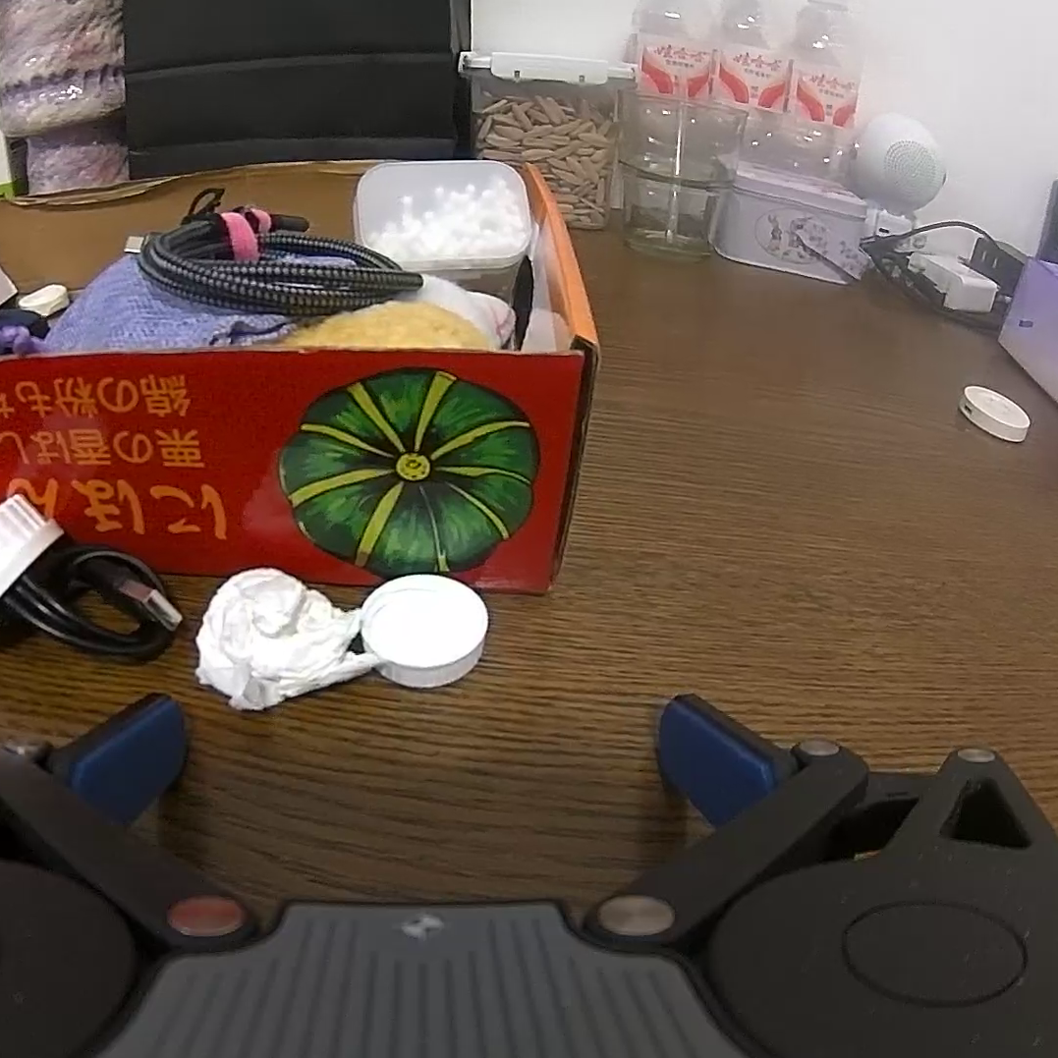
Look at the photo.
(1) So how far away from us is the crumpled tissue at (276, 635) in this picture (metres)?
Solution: 0.157 m.
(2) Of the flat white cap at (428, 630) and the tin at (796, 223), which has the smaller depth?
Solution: The flat white cap.
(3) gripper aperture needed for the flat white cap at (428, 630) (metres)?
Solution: 0.029 m.
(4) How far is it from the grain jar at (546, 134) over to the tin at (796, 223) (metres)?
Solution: 0.182 m.
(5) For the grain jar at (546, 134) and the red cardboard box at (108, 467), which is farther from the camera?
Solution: The grain jar.
